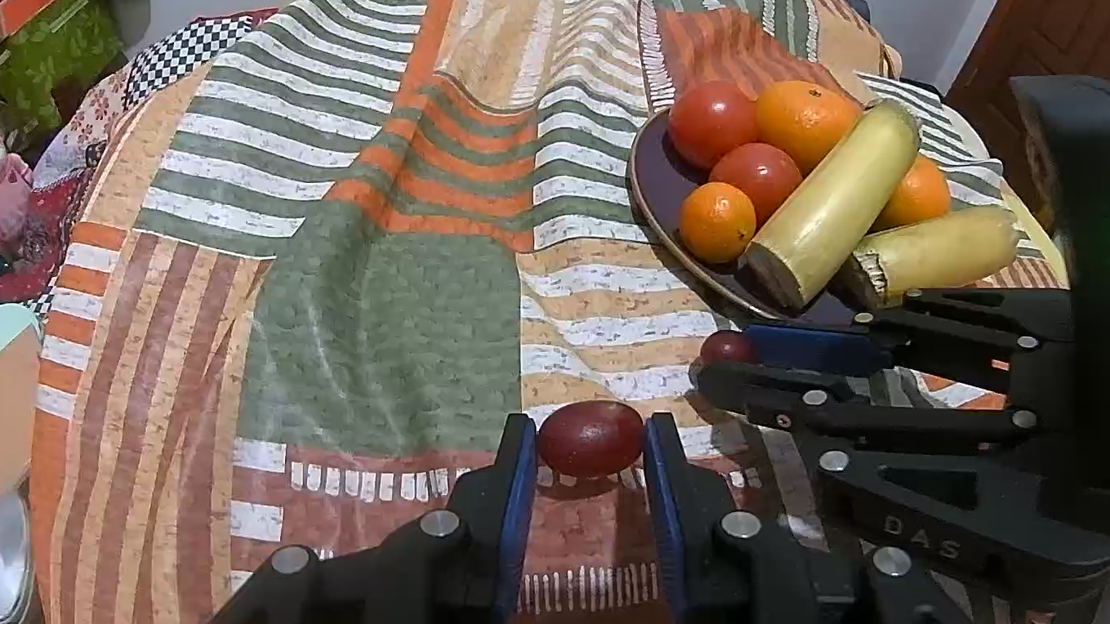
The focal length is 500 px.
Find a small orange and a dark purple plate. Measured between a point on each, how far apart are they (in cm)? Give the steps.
Small orange: at (716, 218), depth ≈ 19.5 cm
Dark purple plate: at (662, 178), depth ≈ 23.9 cm
Difference in the image plane ≈ 3.1 cm
Depth difference = 23.9 − 19.5 = 4.4 cm
Distance = √(difference in the image plane² + depth difference²) = √(3.1² + 4.4²) = 5.4 cm
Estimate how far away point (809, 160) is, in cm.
24.6
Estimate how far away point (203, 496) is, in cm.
11.7
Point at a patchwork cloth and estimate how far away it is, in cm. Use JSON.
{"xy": [367, 237], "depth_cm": 19.1}
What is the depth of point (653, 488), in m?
0.10
